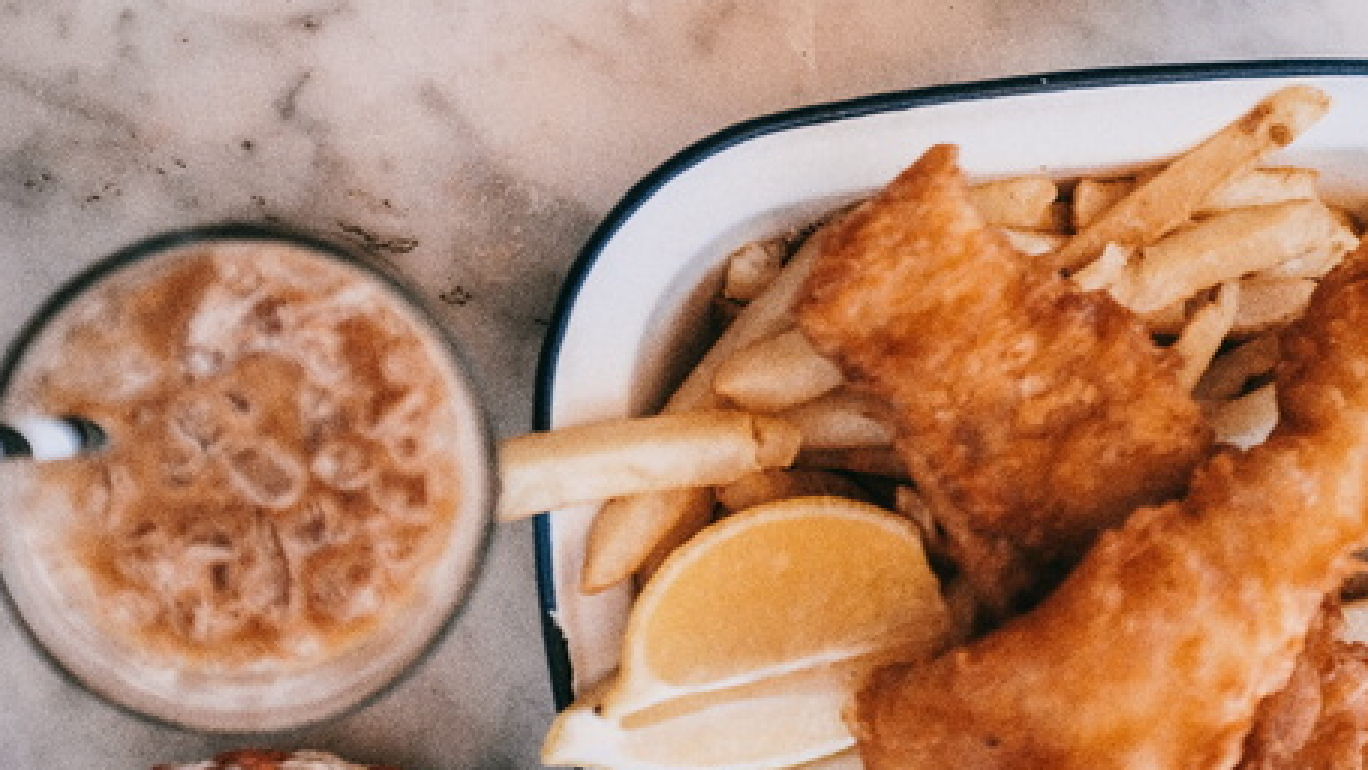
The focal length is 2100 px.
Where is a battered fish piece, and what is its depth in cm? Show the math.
Position in the image: (996, 380)
Opposite edges: (858, 212), (1110, 524)
Apparent size = √((1110 - 858)² + (524 - 212)²) = 401 px
Real size ≈ 7.7 cm
Distance from the camera = focal length · real size / apparent size = 2100 · 7.7 / 401 = 40.3 cm
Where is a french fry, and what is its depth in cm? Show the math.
Position in the image: (687, 509)
Opposite edges: (599, 591), (813, 233)
Apparent size = √((813 - 599)² + (591 - 233)²) = 417 px
Real size ≈ 8.3 cm
Distance from the camera = focal length · real size / apparent size = 2100 · 8.3 / 417 = 41.8 cm
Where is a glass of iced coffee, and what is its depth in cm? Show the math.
Position in the image: (239, 482)
Opposite edges: (196, 729), (281, 236)
Apparent size = √((281 - 196)² + (729 - 236)²) = 500 px
Real size ≈ 8.8 cm
Distance from the camera = focal length · real size / apparent size = 2100 · 8.8 / 500 = 37.0 cm
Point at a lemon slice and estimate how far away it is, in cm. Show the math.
Position in the image: (777, 603)
Opposite edges: (623, 648), (927, 557)
Apparent size = √((927 - 623)² + (648 - 557)²) = 317 px
Real size ≈ 6.3 cm
Distance from the camera = focal length · real size / apparent size = 2100 · 6.3 / 317 = 41.7 cm
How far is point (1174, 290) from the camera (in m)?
0.433
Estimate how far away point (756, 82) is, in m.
0.464
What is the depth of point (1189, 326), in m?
0.435
